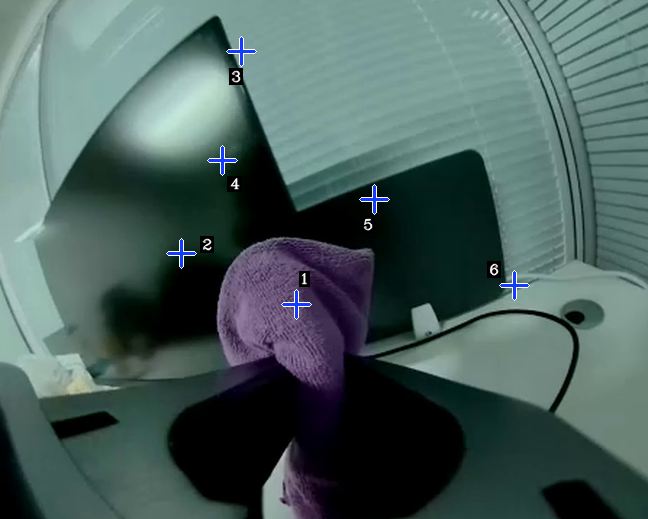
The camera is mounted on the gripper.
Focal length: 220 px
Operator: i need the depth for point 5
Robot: About 287mm from the camera.
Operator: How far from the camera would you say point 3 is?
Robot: Looks like 267mm.
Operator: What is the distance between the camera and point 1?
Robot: Looks like 89mm.
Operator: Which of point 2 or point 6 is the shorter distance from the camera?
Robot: Point 2 sits closer.
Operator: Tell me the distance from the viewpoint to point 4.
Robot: About 162mm.
